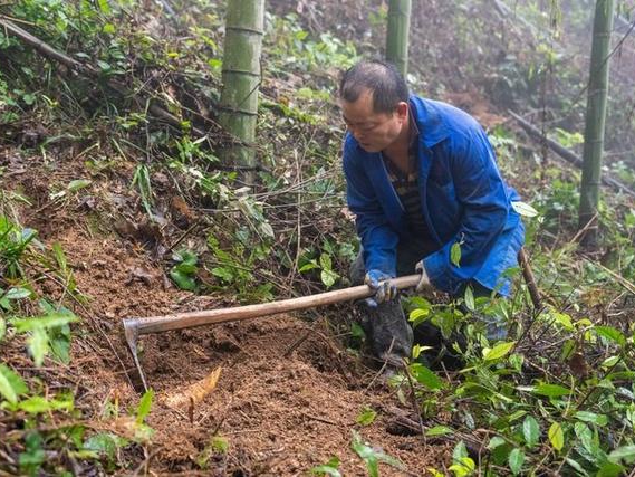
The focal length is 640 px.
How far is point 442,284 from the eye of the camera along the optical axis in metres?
3.27

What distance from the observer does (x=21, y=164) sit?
10.5 ft

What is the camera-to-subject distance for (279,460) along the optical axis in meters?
1.93

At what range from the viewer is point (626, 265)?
4968mm

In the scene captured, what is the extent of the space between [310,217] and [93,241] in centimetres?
137

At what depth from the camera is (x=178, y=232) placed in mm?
3432

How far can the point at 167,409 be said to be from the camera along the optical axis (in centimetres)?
225

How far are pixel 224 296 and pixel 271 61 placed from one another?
9.92 ft

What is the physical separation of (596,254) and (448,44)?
4.38m

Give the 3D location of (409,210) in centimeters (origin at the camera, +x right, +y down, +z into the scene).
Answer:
(49, -15, 346)

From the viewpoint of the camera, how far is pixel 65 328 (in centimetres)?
197

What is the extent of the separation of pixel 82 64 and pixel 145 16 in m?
1.24

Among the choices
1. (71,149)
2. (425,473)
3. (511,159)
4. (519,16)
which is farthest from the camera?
(519,16)

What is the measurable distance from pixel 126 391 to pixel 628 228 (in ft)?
16.2

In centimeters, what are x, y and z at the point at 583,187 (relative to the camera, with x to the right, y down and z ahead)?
(228, -44, 552)

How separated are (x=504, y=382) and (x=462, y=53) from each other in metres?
6.90

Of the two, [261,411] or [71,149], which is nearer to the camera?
[261,411]

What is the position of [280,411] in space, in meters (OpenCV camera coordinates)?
(-0.14, 0.65, 2.40)

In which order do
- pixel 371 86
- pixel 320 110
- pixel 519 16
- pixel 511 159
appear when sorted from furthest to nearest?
pixel 519 16 → pixel 511 159 → pixel 320 110 → pixel 371 86

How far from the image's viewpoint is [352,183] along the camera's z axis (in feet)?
11.5

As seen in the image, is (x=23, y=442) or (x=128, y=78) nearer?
(x=23, y=442)

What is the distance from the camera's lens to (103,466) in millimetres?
1701

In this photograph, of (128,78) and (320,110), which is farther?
(320,110)
